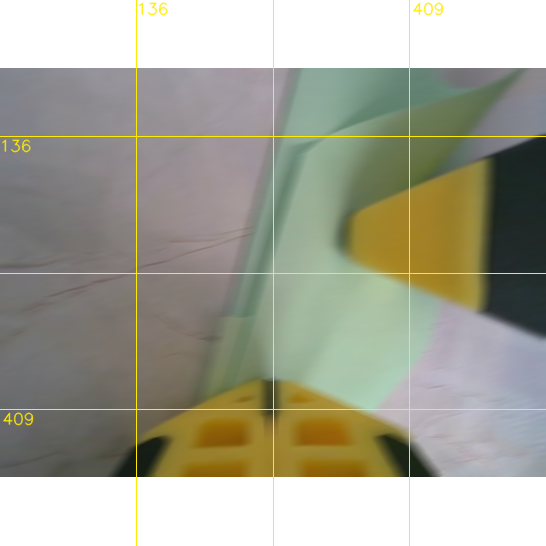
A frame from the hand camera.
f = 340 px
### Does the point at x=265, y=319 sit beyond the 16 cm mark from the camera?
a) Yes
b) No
b) No

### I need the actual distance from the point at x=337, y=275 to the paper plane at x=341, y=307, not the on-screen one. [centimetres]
1.1 cm

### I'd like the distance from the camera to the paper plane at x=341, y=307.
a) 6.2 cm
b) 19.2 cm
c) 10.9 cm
c) 10.9 cm

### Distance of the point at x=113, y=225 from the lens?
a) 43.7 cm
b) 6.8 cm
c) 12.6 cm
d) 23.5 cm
b) 6.8 cm

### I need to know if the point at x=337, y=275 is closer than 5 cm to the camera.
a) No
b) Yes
a) No

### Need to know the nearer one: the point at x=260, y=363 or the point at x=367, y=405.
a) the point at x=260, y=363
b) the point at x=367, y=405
a) the point at x=260, y=363

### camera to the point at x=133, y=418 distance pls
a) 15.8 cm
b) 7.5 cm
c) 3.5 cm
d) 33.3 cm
b) 7.5 cm

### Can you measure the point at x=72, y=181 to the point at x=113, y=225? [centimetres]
1.1 cm

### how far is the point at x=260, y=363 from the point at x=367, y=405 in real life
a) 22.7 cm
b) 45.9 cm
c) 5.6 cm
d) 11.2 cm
c) 5.6 cm

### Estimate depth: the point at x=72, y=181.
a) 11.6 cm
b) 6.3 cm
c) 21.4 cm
b) 6.3 cm

